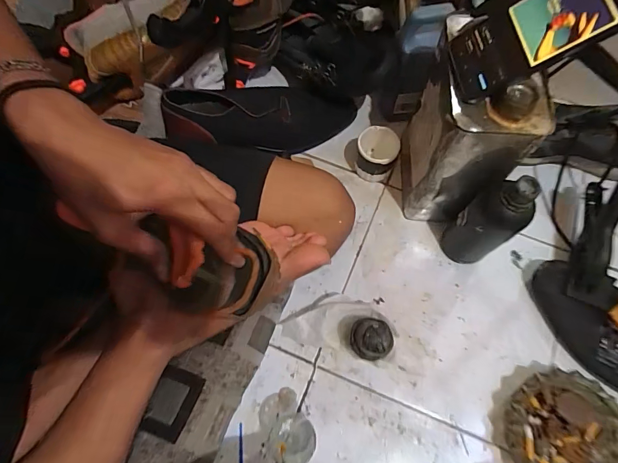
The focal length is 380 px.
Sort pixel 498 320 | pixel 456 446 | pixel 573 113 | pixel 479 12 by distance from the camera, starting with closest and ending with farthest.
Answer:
pixel 479 12, pixel 456 446, pixel 498 320, pixel 573 113

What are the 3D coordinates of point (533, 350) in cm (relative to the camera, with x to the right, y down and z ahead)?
(31.0, 16.4, 51.4)

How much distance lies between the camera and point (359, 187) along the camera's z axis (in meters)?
0.619

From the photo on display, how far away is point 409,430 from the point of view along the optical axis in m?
0.483

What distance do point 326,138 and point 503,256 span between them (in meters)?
0.339

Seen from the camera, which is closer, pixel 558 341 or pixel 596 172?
pixel 558 341

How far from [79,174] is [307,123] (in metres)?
0.429

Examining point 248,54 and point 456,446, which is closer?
point 456,446

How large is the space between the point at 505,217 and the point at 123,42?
1.820 feet

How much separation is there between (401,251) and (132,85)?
18.65 inches

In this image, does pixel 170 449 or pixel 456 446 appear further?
pixel 456 446

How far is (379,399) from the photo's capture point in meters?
0.499

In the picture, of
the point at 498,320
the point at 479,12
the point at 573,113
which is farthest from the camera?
the point at 573,113

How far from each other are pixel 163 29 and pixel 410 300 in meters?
0.471

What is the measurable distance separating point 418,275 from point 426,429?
204mm

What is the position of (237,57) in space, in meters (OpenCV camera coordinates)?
(-0.112, -0.278, 0.616)

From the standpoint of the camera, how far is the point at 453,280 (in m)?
0.557

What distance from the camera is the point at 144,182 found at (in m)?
0.257

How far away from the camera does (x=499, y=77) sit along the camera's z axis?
373 millimetres

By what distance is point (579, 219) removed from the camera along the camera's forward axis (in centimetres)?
60.7

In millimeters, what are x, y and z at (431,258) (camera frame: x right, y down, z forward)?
(186, 41, 569)

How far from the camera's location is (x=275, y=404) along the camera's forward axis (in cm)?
49.4

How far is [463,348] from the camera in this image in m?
0.520
